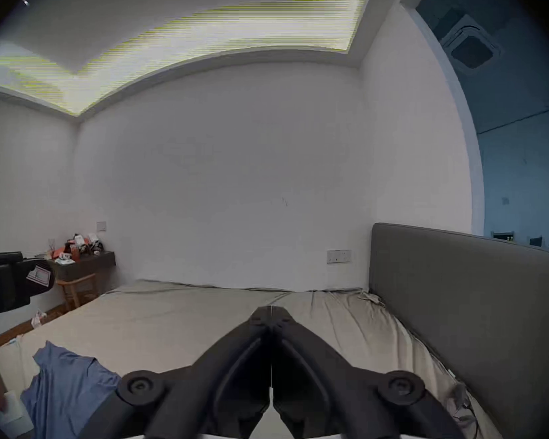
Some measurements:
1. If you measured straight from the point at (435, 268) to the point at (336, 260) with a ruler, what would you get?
Around 78.2 centimeters.
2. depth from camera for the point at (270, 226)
134.5 centimeters from the camera.
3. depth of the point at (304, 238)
Roughly 133.7 centimeters.
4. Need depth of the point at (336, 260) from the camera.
Depth: 133.1 centimeters.
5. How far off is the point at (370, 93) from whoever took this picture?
Roughly 120.1 centimeters from the viewpoint.
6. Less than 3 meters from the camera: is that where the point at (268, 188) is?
yes
